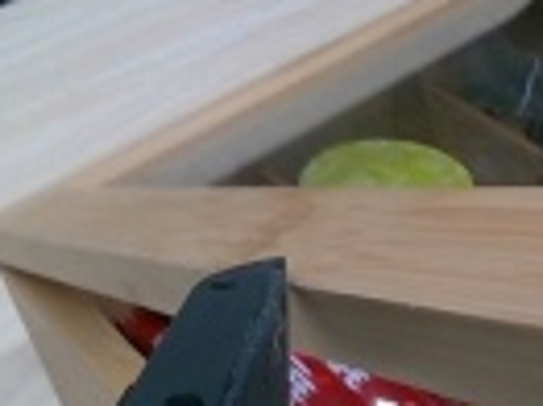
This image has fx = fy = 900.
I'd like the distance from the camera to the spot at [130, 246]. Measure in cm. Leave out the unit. 18.0
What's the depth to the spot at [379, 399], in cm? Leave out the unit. 24.2
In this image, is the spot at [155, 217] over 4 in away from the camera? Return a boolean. True
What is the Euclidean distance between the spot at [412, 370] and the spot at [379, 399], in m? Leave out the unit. 0.155
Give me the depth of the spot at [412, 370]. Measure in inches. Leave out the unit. 3.7
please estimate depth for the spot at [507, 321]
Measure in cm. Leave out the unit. 7.6
